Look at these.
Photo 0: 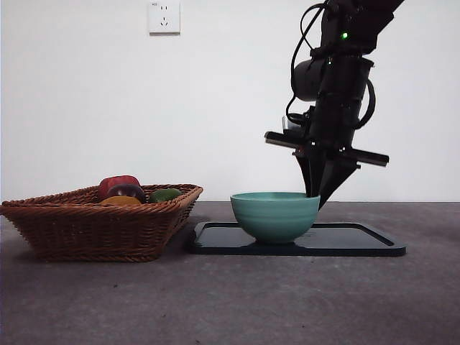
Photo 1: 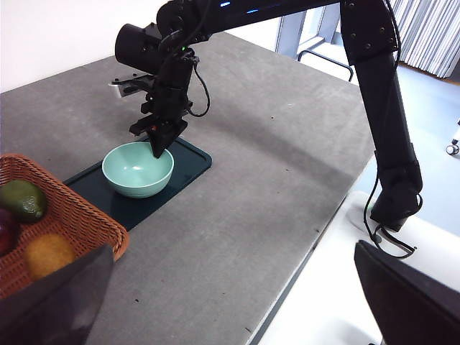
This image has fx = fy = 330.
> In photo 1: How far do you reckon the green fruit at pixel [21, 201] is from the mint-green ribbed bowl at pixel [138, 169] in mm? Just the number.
198
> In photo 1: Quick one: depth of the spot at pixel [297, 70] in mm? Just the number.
1075
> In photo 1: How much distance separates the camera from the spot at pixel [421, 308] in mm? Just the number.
84
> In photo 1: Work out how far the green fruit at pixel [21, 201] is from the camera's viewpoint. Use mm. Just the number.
485
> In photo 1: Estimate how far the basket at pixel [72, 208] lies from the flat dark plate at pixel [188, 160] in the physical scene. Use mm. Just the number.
250
